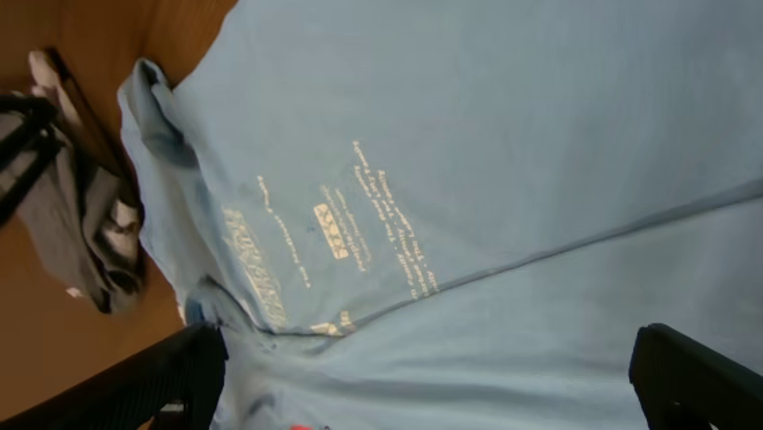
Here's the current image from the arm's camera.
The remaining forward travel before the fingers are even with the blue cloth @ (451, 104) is 14.7cm.
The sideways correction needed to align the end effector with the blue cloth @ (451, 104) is 1.1cm right.
